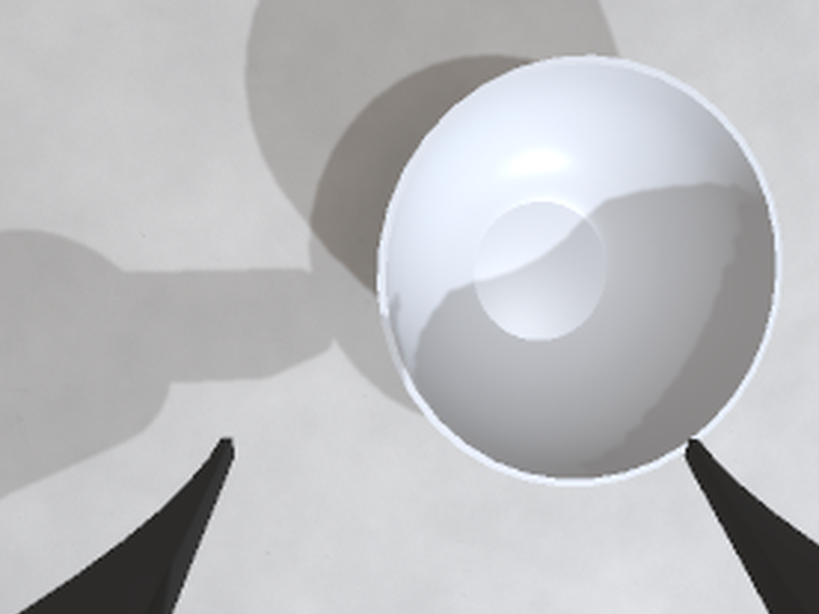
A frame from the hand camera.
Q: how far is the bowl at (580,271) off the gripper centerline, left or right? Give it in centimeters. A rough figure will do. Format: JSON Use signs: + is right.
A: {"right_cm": 7}
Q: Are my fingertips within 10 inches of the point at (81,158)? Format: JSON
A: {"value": true}
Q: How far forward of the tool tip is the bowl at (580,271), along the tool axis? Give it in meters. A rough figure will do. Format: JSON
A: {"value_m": 0.16}
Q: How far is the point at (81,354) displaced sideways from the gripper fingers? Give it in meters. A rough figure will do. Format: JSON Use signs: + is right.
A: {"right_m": -0.16}
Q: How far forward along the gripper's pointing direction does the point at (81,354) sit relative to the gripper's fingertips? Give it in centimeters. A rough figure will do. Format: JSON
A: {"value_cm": 12}
